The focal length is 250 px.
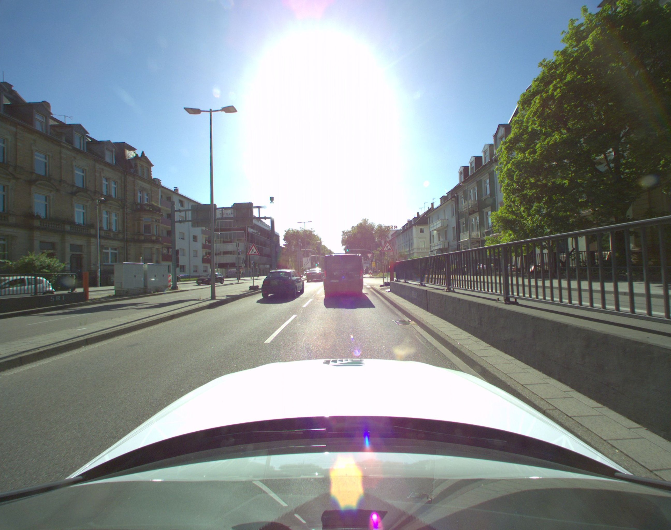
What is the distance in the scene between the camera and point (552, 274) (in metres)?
3.28

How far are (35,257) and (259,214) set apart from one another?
687 inches

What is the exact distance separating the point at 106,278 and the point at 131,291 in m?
14.0

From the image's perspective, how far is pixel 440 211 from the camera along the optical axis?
4359cm

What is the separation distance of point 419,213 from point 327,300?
228ft

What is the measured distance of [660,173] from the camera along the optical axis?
11046 millimetres

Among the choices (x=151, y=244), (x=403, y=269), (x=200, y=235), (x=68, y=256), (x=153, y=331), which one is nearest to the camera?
(x=153, y=331)

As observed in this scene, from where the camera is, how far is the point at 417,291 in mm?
8269

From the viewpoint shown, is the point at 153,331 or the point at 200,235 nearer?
the point at 153,331

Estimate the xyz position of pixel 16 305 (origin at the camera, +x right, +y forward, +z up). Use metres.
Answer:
(-14.01, 10.89, -1.81)

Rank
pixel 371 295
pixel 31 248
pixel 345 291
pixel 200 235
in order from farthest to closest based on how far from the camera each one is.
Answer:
pixel 200 235
pixel 31 248
pixel 371 295
pixel 345 291

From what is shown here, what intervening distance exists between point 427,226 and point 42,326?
62153 mm

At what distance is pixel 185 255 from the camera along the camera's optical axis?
42.9m

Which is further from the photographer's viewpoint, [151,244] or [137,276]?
[151,244]

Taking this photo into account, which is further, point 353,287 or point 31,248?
point 31,248

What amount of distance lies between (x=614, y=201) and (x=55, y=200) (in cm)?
4241

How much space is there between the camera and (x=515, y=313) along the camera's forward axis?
3.54m

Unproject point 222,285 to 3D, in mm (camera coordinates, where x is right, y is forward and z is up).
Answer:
(-13313, 28373, -2422)

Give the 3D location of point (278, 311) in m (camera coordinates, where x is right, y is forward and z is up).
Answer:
(-2.12, 8.62, -1.64)

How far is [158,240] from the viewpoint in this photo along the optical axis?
113 feet

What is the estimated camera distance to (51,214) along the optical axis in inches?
932

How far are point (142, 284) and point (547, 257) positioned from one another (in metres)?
22.5

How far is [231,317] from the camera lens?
25.6 feet
